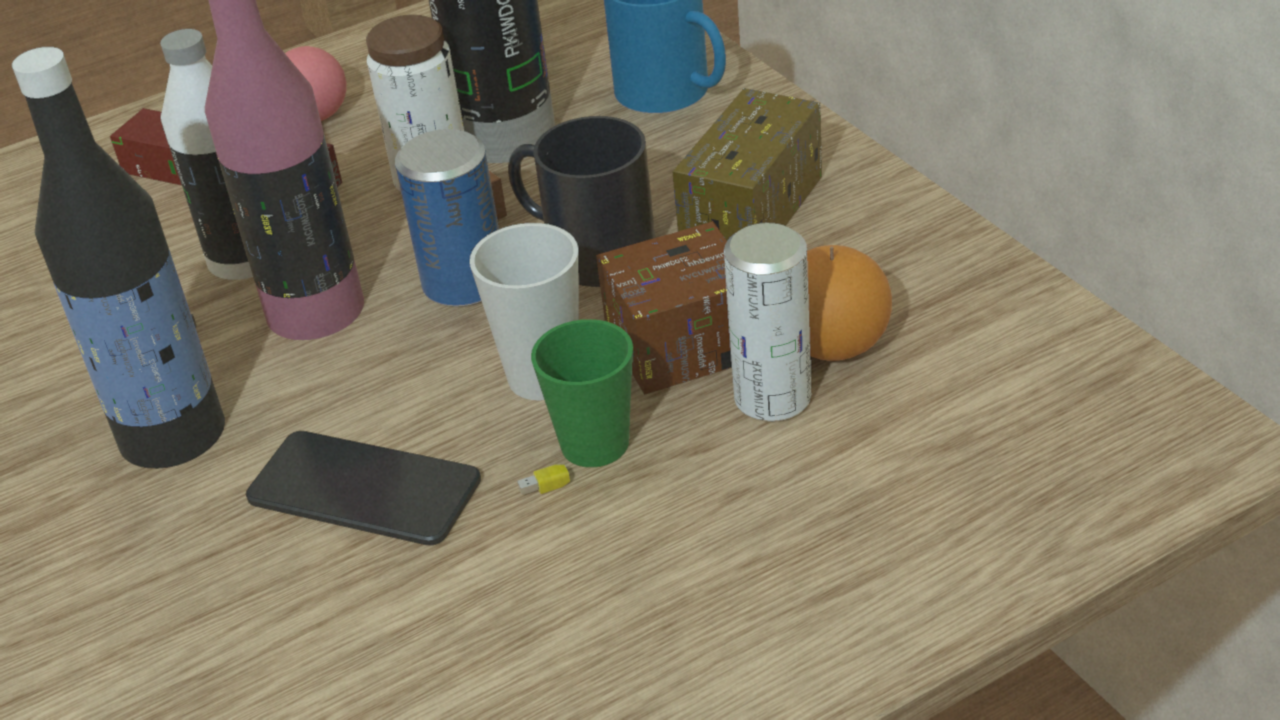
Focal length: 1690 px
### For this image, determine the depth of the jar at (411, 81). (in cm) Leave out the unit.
131.9

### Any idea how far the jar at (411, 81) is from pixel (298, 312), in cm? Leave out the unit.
20.9

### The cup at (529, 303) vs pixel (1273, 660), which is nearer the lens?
cup at (529, 303)

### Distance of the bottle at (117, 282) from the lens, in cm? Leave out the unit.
106.9

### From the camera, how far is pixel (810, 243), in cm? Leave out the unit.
130.3

